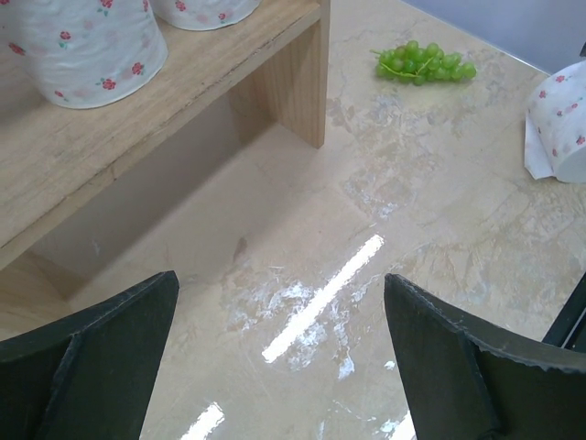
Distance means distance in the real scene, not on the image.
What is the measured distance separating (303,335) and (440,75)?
1.419 feet

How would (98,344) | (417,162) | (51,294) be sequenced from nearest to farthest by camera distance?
(98,344) < (51,294) < (417,162)

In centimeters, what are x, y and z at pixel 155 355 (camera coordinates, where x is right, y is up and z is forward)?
(-5.0, -4.6, 12.4)

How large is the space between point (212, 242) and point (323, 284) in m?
0.151

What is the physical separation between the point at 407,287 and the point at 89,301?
430 millimetres

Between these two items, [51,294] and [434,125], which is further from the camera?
[434,125]

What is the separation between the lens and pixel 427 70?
21.19 inches

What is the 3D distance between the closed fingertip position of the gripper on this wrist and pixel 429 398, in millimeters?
71

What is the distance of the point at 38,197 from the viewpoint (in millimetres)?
243

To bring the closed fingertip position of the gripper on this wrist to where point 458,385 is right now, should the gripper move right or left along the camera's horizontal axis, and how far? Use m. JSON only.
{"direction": "right", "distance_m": 0.045}

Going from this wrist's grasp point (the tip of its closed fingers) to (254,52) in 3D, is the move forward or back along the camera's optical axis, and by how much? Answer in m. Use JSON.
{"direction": "forward", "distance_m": 0.151}

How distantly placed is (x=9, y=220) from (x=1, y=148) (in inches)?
2.64

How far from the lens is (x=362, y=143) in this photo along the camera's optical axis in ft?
1.701

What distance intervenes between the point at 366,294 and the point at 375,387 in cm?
10.0

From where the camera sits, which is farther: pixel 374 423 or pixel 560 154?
pixel 560 154

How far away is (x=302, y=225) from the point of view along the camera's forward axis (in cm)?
46.5

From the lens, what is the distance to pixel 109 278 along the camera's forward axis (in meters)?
0.441

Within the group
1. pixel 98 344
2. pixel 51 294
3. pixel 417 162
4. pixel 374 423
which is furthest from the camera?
pixel 417 162

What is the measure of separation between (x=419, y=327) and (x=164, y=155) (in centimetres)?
49.3

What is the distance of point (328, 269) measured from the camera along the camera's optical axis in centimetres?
43.7

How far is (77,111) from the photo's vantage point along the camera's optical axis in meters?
0.276

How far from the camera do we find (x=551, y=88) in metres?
0.453

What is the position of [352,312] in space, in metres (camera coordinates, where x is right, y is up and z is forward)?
(0.062, -0.103, 0.413)

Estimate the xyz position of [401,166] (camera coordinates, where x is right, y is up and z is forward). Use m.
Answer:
(0.144, 0.079, 0.499)

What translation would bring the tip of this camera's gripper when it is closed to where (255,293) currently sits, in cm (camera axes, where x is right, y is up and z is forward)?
(-4.4, -6.0, 27.8)

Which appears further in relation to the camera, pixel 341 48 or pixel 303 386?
pixel 341 48

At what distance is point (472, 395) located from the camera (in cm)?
7.7
